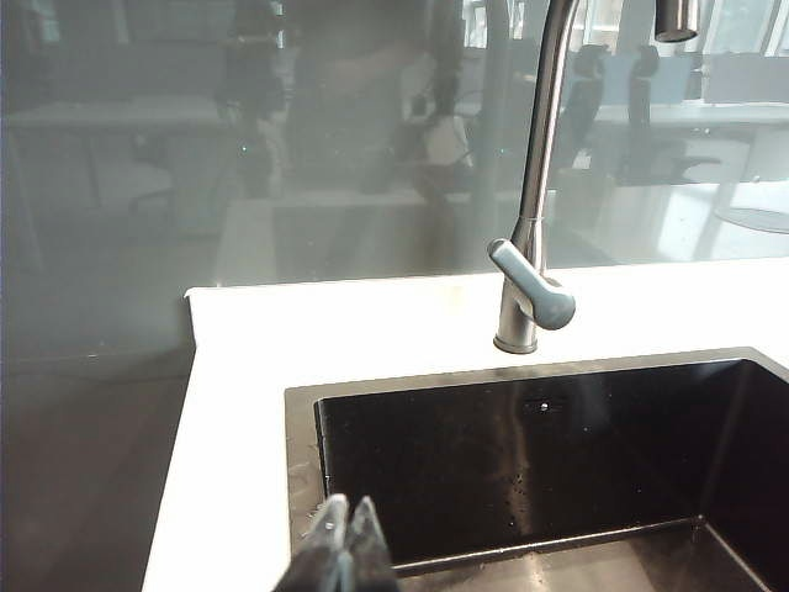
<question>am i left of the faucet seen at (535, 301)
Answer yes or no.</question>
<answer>yes</answer>
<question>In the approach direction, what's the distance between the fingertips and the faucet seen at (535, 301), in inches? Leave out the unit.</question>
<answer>15.2</answer>
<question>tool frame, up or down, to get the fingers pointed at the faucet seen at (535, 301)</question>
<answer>down</answer>
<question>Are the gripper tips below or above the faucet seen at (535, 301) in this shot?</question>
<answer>below</answer>
